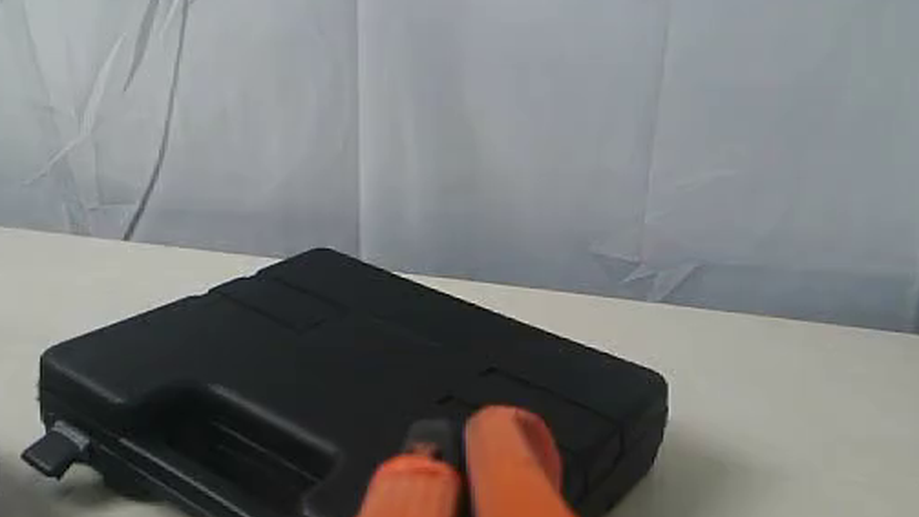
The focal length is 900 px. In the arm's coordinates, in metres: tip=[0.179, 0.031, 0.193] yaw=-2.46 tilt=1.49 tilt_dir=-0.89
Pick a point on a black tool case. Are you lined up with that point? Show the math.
Black tool case: at (346, 393)
Where the gripper would land if lowered vertically: below the image
Gap right in the image ≈ -0.049 m
Gap up in the image ≈ 0.264 m
Image right, in the arm's axes = (cos(yaw), sin(yaw)) = (cos(-2.46), sin(-2.46)) = (-0.777, -0.630)
Image up, in the arm's axes = (-sin(yaw), cos(yaw)) = (0.630, -0.777)
Move = gap right × image right + gap up × image up = -0.049 × (-0.777, -0.630) + 0.264 × (0.630, -0.777) = (0.204, -0.174) m
Goal = tip + move = (0.179, 0.031) + (0.204, -0.174) = (0.383, -0.143) m
Distance to move = √(0.204² + (-0.174)²) = 0.268 m
Lined up (within 0.02 m)? 0.268 ≥ 0.02, so no
